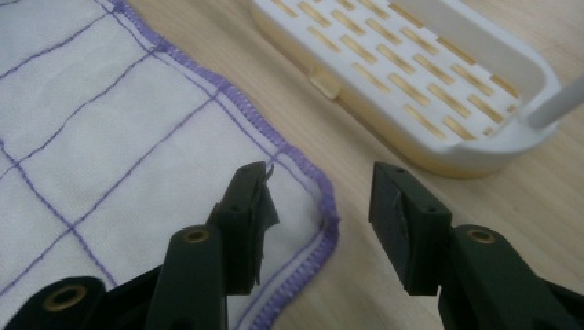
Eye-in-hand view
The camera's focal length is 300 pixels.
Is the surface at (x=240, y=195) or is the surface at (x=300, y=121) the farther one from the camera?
The surface at (x=300, y=121).

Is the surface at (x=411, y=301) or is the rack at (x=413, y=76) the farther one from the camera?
The rack at (x=413, y=76).

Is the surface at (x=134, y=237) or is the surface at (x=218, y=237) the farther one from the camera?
The surface at (x=134, y=237).

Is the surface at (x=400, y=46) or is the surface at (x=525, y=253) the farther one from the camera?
The surface at (x=400, y=46).

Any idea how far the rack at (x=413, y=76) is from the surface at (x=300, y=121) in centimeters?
5.7 centimeters.

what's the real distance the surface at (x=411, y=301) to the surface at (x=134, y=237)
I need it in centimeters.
11.5 centimeters.

